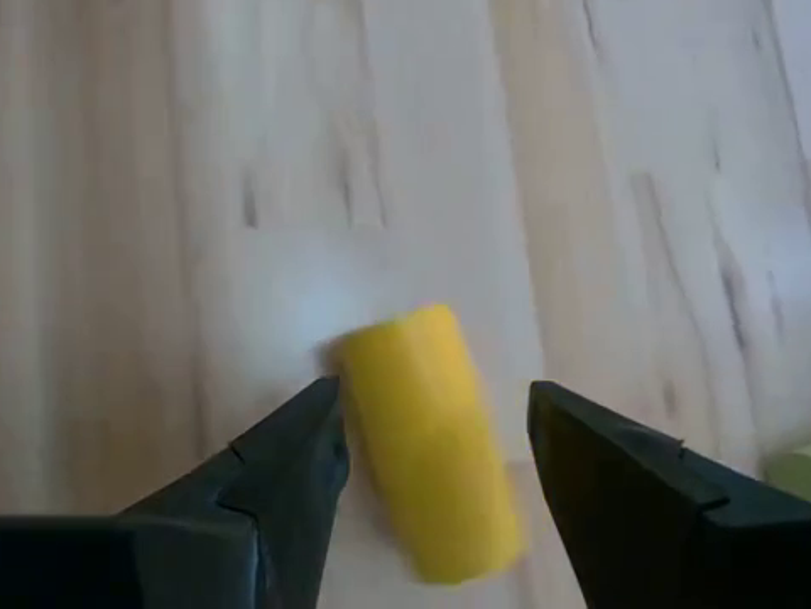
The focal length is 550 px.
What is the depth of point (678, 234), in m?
0.189
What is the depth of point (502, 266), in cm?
16.6
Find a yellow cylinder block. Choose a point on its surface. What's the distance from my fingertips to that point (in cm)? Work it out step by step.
Where the fingertips would meet: at (442, 401), depth ≈ 10.9 cm
Yellow cylinder block: at (431, 444), depth ≈ 13.1 cm
Ahead = object depth − fingertip depth = 13.1 − 10.9 = 2.2 cm
Right of the fingertips ≈ 0.0 cm
Down from the fingertips ≈ 1.4 cm
Total distance = √(ahead² + right² + down²) = √(2.2² + 0.0² + 1.4²) = 2.6 cm
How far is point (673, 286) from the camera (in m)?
0.185
